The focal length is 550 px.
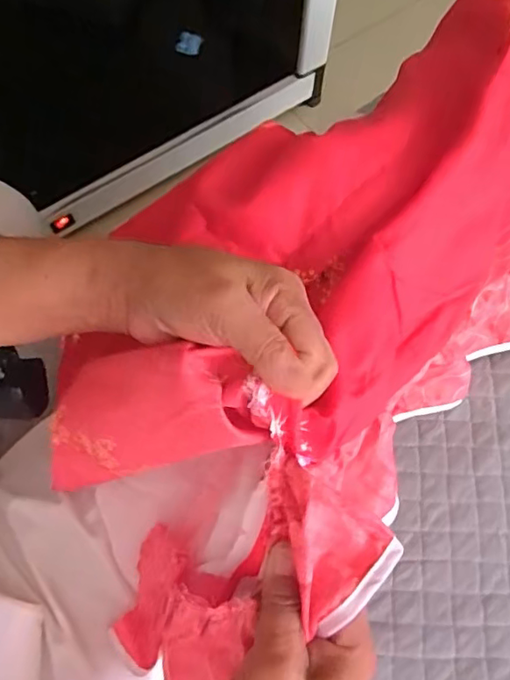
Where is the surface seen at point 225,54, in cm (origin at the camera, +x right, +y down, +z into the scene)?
(-5.4, -61.5, 126.1)

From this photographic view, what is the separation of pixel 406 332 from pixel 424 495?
15.7 cm

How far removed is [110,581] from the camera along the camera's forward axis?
1.081ft

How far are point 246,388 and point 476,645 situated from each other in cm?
28.1

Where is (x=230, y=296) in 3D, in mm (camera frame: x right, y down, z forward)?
(-10, -18, 261)

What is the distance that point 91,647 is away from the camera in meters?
0.316

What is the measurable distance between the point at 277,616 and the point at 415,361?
0.172 meters

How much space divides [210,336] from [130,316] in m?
0.049

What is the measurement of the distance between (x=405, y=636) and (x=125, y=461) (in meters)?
0.247

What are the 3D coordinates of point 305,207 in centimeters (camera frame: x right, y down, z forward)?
(3.5, -8.1, 35.1)

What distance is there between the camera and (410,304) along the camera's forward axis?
0.339 m

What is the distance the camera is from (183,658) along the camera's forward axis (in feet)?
0.902

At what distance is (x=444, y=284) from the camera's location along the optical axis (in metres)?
0.358

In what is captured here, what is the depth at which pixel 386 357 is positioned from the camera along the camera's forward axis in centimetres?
31.7

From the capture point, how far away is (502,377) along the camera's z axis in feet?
1.525

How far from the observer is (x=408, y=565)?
0.404 metres

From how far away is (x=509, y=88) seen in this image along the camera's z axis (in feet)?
1.331

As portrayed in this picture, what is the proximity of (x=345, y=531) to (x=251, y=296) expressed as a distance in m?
0.125
